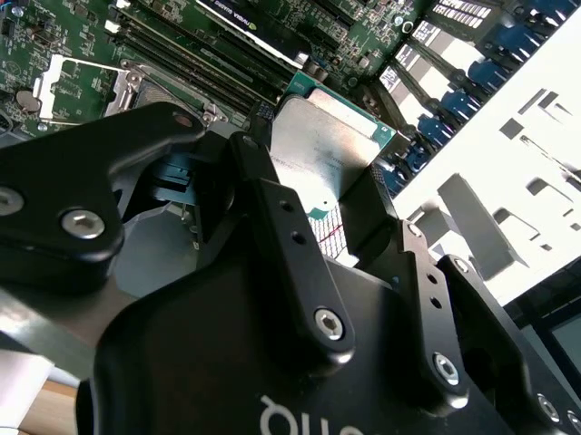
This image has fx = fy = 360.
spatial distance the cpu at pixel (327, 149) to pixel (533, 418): 4.2 inches.
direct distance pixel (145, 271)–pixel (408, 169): 9.6 inches.
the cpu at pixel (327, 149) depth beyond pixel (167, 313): 3.3 inches.
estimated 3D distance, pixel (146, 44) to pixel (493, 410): 13.2 inches.
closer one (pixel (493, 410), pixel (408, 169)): Pixel (493, 410).
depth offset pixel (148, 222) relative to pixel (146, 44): 2.8 inches.
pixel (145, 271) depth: 12.9 inches.
